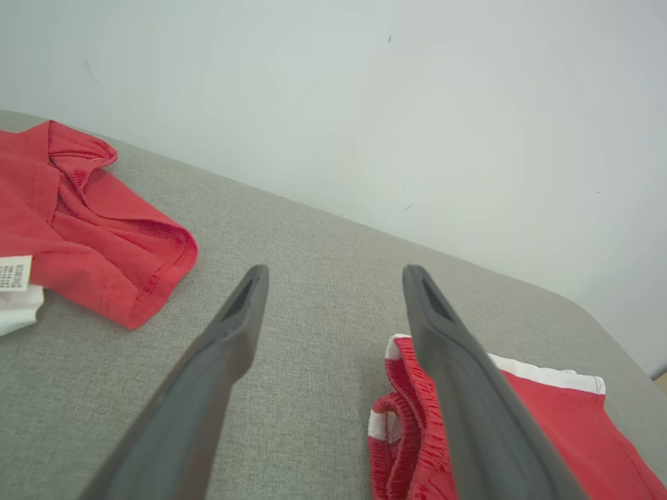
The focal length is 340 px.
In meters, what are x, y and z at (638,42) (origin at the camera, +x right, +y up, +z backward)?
(0.517, 0.352, -0.542)

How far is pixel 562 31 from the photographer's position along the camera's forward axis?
519mm

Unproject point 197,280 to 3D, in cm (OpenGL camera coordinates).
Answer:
(-10.3, -2.3, -25.5)

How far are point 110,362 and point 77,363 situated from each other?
16 mm

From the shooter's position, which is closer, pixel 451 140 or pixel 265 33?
pixel 265 33

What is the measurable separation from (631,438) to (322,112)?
57.8 cm

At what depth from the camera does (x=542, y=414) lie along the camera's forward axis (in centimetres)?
30.2

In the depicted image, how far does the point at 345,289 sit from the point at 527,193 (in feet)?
1.779

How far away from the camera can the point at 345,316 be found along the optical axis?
294 mm

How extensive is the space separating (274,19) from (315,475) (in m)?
0.536

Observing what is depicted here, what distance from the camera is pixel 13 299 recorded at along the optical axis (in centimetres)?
16.3

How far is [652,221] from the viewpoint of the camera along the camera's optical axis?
2.516ft

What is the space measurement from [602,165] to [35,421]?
0.887 m

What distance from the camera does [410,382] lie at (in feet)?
0.689

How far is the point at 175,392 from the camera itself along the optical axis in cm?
6.5

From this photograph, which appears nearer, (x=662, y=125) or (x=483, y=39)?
(x=483, y=39)

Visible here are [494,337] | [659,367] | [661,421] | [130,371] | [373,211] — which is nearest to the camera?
[130,371]

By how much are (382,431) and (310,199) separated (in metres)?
0.468

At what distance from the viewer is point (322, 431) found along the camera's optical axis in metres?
0.211

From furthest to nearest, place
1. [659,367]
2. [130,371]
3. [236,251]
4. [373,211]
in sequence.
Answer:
[659,367], [373,211], [236,251], [130,371]

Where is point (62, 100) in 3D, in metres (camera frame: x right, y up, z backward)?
(-0.412, 0.227, -0.489)

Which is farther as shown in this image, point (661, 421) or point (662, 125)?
point (662, 125)

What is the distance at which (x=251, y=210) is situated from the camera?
376 mm
